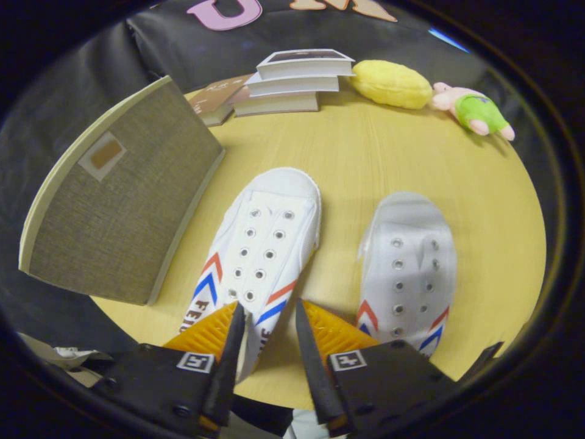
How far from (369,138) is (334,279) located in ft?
0.752

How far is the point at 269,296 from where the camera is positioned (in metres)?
0.132

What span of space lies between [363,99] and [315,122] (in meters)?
0.147

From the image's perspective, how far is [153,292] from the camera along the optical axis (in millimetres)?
191

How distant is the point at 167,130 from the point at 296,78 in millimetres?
236

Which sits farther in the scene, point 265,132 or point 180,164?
point 265,132

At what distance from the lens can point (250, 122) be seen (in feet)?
1.067

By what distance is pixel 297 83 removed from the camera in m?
0.271

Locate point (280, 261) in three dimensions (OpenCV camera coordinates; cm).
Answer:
(-0.9, 3.5, 14.3)

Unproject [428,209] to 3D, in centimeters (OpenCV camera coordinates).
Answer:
(12.0, -1.1, 14.6)

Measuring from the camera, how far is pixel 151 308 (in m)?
0.182

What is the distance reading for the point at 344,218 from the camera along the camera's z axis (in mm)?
208

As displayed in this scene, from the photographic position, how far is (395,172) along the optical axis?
0.225 meters

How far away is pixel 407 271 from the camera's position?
122 millimetres

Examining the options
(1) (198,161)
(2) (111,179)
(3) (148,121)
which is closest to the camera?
(2) (111,179)

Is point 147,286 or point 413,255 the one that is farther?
point 147,286

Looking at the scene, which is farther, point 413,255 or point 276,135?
point 276,135

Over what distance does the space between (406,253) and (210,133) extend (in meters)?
0.294

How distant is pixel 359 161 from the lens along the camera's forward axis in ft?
0.794

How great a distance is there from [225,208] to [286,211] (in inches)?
4.46

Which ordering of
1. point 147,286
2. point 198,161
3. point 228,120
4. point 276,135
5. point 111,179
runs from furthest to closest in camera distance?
point 228,120, point 276,135, point 198,161, point 147,286, point 111,179

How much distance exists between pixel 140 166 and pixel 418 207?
0.873 ft

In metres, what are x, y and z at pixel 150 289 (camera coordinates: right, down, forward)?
(-0.175, 0.099, 0.189)
